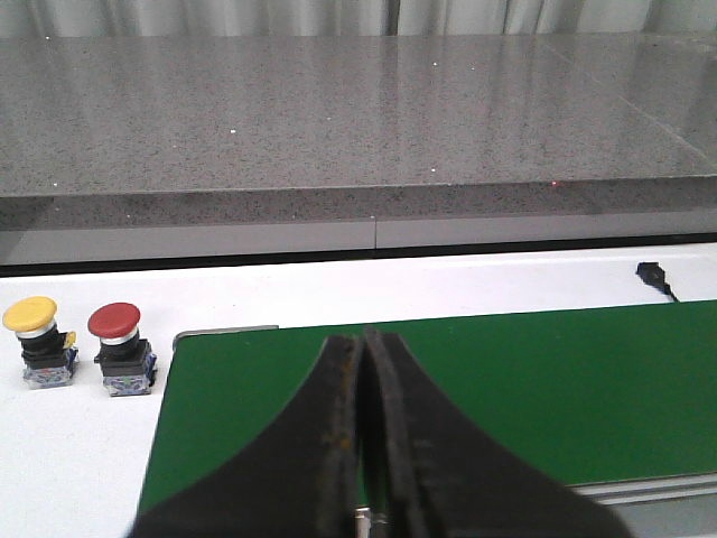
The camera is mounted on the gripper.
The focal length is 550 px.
Operator: In terms of distance to the camera, which is greater: the yellow button located at column 37, row 342 or pixel column 346, row 389?
(A) pixel column 346, row 389
(B) the yellow button located at column 37, row 342
Robot: (B)
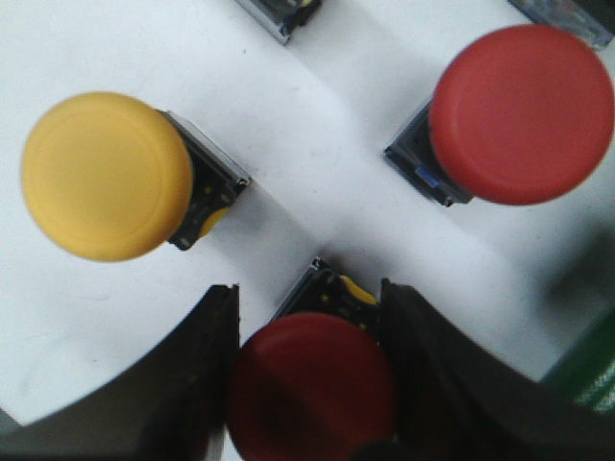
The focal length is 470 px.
Operator: In terms of distance to the camera, which is greater: the white counter located at column 317, row 124 or pixel column 57, row 164?
(A) pixel column 57, row 164
(B) the white counter located at column 317, row 124
Robot: (B)
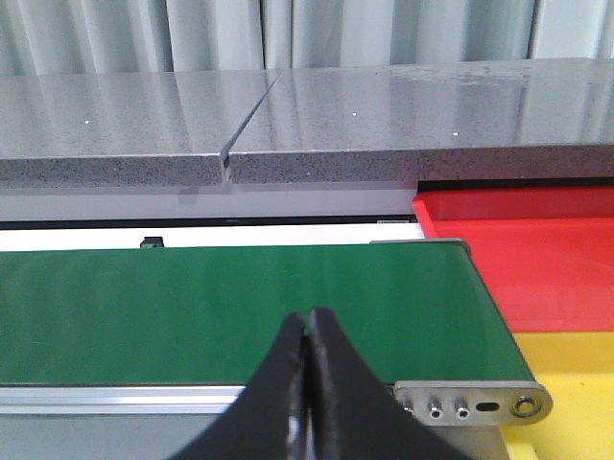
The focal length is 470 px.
Operator: In terms of distance to the camera, which is greater: the red tray located at column 524, row 252 or pixel column 66, row 51?
(A) the red tray located at column 524, row 252
(B) pixel column 66, row 51
Robot: (B)
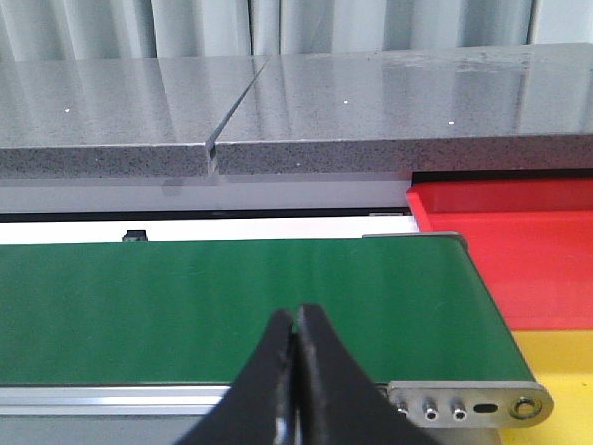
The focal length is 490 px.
Operator: In terms of distance to the camera, which is greater: pixel column 234, row 430 or the red tray located at column 514, row 244?
(A) pixel column 234, row 430
(B) the red tray located at column 514, row 244
Robot: (B)
